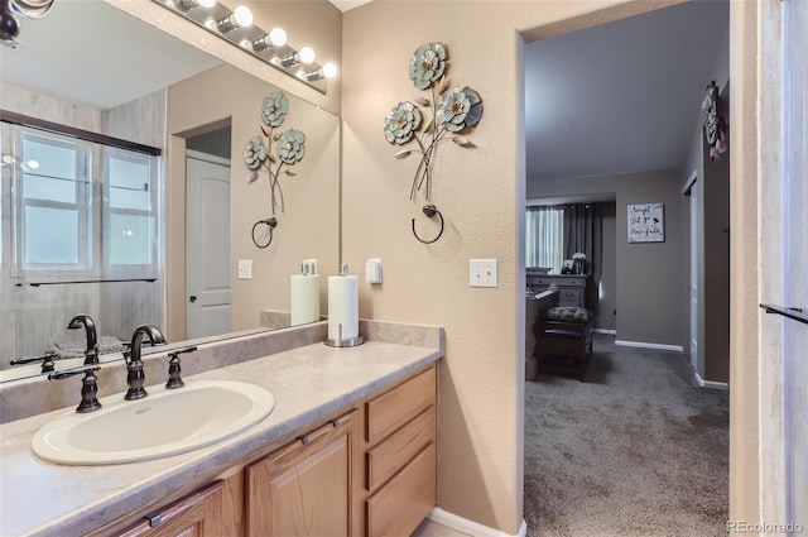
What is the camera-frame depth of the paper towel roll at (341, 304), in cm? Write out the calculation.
Edges: (342, 275), (343, 341)
True size parallel to the image plane ≈ 30.1 cm
Size in pixels = √((343 - 342)² + (341 - 275)²) = 66 px
Focal length ≈ 380 px
Depth = focal length · true size / size in pixels = 380 · 30.1 / 66 = 173.3 cm
